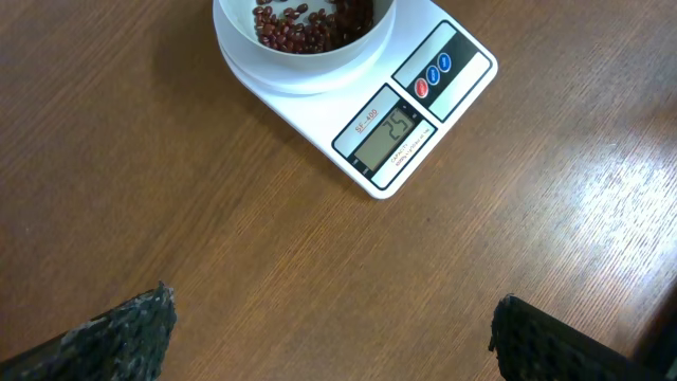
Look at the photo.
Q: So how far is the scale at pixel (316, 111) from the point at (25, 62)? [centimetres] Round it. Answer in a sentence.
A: The estimated distance from the point at (25, 62) to the scale at pixel (316, 111) is 28 centimetres.
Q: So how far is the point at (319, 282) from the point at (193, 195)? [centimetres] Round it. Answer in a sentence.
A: The estimated distance from the point at (193, 195) to the point at (319, 282) is 13 centimetres.
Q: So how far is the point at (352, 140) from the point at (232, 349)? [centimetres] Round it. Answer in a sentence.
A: The estimated distance from the point at (232, 349) to the point at (352, 140) is 19 centimetres.
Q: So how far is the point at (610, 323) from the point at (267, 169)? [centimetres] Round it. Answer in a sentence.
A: The estimated distance from the point at (267, 169) to the point at (610, 323) is 30 centimetres.
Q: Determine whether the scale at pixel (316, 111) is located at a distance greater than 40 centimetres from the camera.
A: No
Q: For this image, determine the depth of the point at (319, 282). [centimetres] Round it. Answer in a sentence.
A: The point at (319, 282) sits 27 centimetres from the camera.
